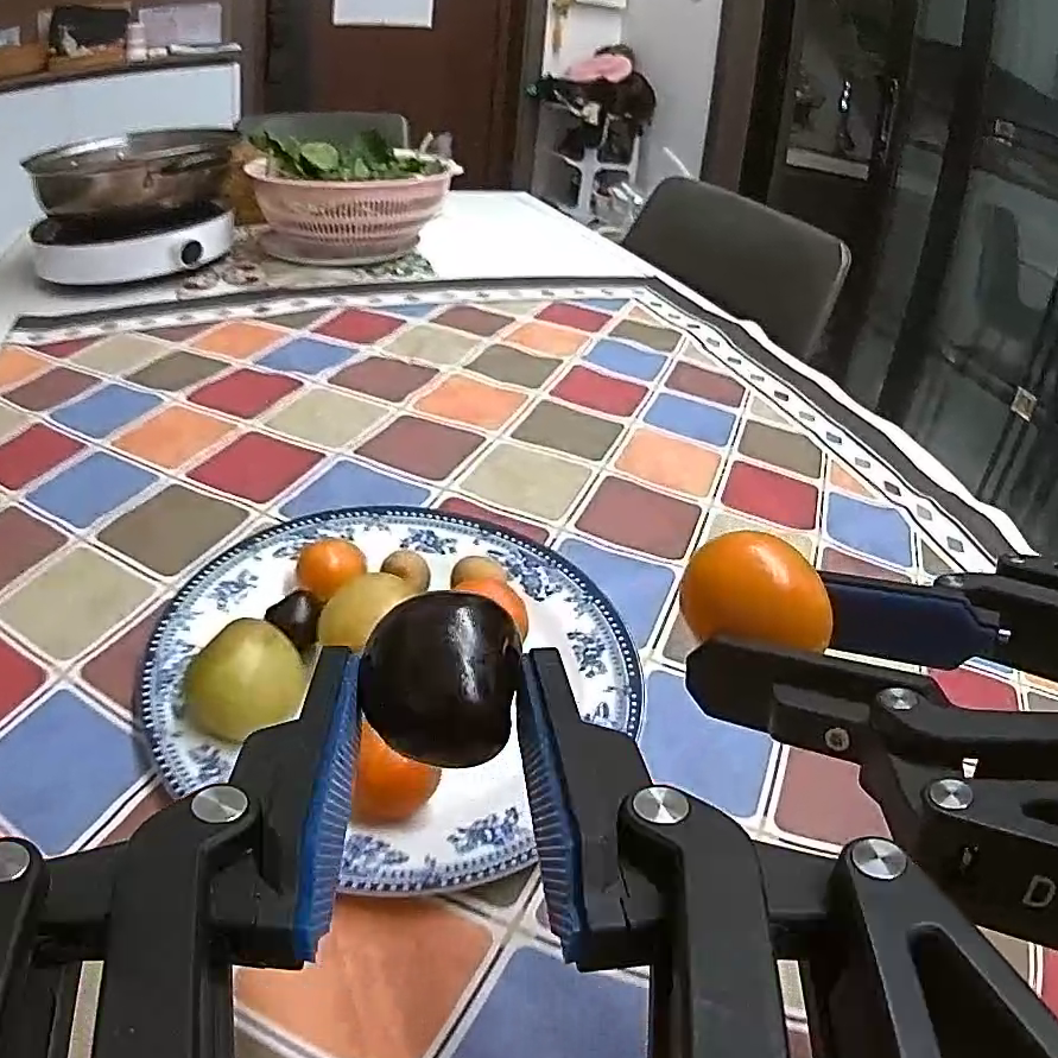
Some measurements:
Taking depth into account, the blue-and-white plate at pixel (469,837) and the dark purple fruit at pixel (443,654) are 169 millimetres apart.
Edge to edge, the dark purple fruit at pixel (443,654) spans 25 millimetres.
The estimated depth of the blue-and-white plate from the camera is 243 millimetres.
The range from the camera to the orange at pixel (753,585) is 134 millimetres.
